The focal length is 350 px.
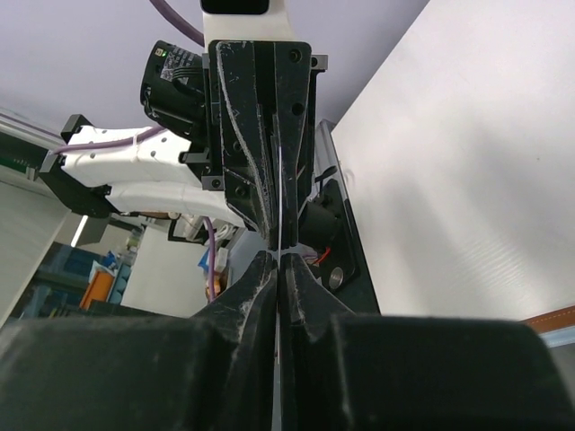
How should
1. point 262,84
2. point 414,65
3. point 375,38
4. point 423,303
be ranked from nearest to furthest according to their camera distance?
point 262,84
point 423,303
point 414,65
point 375,38

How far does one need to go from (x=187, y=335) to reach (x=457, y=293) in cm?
32.6

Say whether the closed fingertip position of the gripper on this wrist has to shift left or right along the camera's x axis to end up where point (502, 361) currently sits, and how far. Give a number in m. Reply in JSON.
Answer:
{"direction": "right", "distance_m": 0.022}

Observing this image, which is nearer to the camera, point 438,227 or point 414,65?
point 438,227

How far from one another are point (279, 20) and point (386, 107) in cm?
34.6

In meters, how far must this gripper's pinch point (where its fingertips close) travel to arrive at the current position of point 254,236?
0.694

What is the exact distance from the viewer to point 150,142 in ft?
1.292

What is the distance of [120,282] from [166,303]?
19.37 inches

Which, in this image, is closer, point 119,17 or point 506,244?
point 506,244

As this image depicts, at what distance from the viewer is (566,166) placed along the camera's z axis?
0.871 ft

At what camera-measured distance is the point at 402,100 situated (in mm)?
496

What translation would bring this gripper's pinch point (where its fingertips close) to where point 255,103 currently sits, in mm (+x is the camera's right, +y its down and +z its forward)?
(-14, -81, 51)

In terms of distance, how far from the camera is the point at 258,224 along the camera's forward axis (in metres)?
0.196

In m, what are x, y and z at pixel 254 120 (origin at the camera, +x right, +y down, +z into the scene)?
(-0.017, -0.051, 0.197)

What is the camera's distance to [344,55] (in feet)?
2.096

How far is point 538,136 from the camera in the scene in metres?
0.294

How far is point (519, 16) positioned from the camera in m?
0.359

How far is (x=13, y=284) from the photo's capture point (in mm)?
2216

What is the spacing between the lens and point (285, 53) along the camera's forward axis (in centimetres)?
20.6

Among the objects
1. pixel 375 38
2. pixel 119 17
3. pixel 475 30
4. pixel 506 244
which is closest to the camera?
pixel 506 244

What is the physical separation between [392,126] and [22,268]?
8.576 ft

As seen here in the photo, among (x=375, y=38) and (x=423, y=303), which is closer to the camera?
(x=423, y=303)

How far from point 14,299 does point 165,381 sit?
109.72 inches

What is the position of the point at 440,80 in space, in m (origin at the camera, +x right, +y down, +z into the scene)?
(0.193, -0.164, 0.434)

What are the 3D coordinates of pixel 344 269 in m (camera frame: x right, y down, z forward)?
(0.077, 0.074, 0.460)

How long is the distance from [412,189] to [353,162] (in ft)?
0.516

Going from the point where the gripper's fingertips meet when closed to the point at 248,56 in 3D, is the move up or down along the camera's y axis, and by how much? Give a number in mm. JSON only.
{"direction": "up", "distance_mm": 109}
